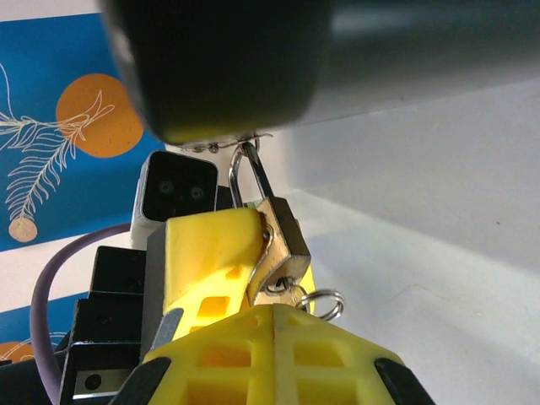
Looking down the gripper's axis, the fingertips are behind the padlock by 1.3 cm.
I need to move sideways to line up with the padlock, and the move is 0.3 cm right.
In the end effector frame, the vertical misalignment between the approach axis and the padlock is 0.9 cm up.
